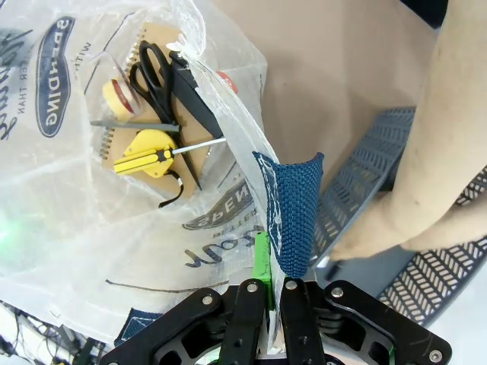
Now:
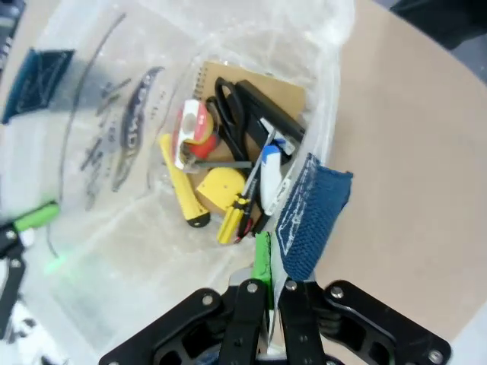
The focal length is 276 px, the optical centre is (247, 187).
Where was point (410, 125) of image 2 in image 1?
[372, 81]
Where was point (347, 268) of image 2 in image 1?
hidden
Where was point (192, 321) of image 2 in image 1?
on the gripper
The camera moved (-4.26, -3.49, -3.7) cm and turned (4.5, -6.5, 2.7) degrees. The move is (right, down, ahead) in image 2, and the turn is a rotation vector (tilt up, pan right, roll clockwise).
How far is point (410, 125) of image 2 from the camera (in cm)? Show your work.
Match in image 1: (372, 81)
Lens distortion: too large to triangulate
Depth ~ 35.5 cm
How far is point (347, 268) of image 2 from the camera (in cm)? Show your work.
Match in image 1: hidden, so can't triangulate
Depth ~ 39.4 cm
